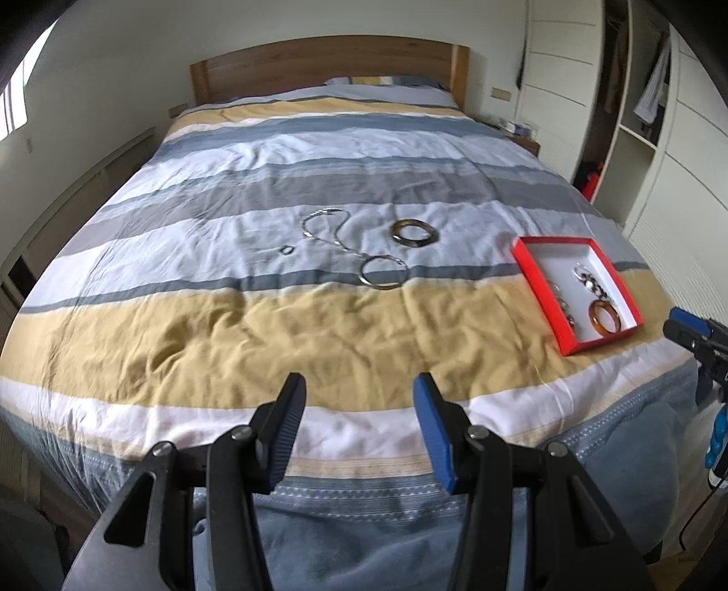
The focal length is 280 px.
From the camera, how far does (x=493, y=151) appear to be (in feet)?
2.554

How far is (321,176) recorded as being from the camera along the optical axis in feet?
1.930

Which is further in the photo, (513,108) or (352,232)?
(513,108)

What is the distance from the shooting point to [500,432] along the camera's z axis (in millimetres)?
238

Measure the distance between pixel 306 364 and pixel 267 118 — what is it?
132.7cm

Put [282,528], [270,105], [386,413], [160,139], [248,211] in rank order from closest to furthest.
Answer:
[282,528], [386,413], [248,211], [270,105], [160,139]

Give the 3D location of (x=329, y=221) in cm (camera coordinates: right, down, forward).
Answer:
(-5.3, -14.5, 46.4)

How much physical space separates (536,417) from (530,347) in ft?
0.323

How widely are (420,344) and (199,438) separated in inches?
10.29

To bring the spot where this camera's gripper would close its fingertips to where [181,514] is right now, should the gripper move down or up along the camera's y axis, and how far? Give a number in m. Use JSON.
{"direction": "down", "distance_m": 0.020}

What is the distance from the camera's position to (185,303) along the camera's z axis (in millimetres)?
329

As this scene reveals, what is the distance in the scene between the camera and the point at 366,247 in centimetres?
42.5

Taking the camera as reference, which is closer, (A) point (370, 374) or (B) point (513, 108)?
(A) point (370, 374)

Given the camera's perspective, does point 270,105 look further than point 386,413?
Yes

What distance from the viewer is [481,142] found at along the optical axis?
836 millimetres

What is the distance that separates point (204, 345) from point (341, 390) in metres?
0.180

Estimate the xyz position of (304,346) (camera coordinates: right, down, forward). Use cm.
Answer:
(-6.1, 4.4, 30.0)

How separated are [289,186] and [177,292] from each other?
33.9cm

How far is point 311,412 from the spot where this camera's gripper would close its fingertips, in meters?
0.142

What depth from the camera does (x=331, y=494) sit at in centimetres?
19.9

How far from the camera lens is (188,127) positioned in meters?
1.031

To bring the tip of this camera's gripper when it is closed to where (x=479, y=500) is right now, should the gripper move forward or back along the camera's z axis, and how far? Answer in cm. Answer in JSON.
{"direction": "back", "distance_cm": 8.1}

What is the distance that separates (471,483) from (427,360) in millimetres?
242

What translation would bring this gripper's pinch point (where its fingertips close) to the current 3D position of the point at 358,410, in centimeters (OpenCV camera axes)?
(-0.2, 6.7, 12.9)

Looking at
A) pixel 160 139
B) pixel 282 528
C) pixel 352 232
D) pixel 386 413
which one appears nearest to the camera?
pixel 282 528

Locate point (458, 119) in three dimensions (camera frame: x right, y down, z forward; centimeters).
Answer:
(48.8, -92.8, 109.9)

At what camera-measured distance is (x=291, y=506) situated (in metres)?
0.188
